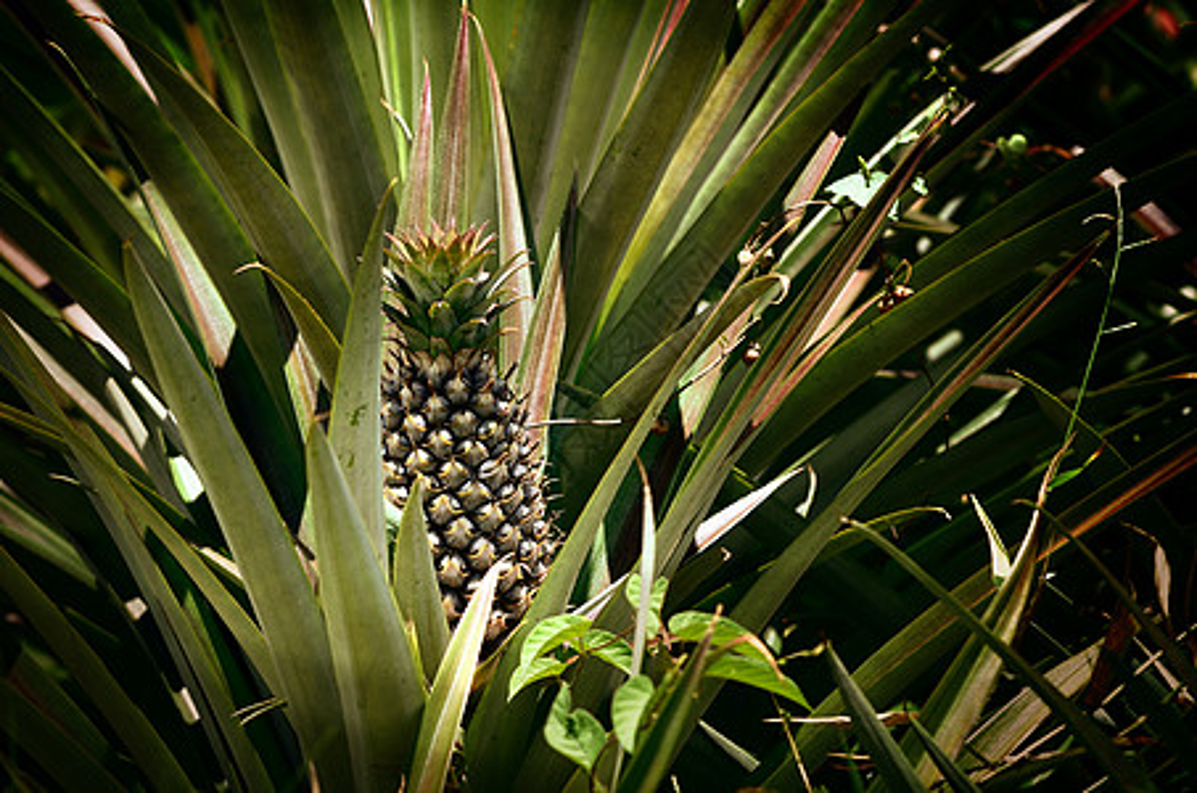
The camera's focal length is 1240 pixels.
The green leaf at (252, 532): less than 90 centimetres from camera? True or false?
true

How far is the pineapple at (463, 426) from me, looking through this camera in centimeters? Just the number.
69.8

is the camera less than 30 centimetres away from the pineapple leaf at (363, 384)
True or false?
false

